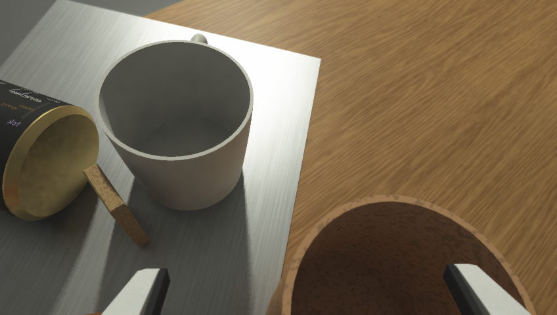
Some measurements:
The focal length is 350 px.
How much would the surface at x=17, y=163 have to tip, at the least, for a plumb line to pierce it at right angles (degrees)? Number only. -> 51
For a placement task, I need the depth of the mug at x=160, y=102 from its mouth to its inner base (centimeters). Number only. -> 7
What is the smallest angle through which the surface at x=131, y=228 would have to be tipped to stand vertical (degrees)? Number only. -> 0
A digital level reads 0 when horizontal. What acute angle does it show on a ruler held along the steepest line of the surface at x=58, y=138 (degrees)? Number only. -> 90
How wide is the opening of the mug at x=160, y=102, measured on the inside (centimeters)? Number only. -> 8
